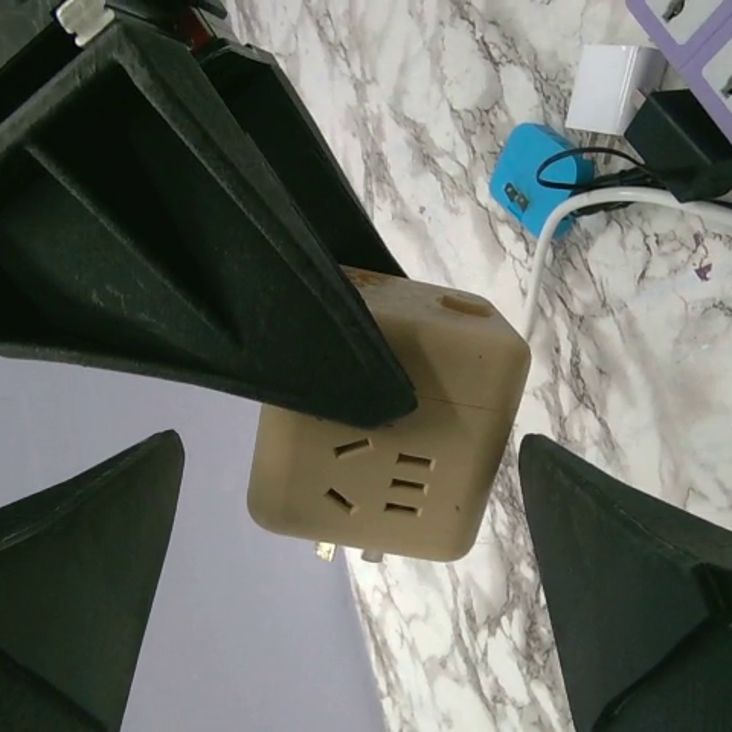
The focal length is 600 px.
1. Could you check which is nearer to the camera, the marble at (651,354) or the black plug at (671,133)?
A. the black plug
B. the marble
A
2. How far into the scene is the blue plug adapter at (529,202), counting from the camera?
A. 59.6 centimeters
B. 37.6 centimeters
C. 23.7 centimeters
B
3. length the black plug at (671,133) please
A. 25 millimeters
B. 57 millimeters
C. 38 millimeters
B
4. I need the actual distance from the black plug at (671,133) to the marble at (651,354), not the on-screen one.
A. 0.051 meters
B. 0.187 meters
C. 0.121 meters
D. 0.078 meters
C
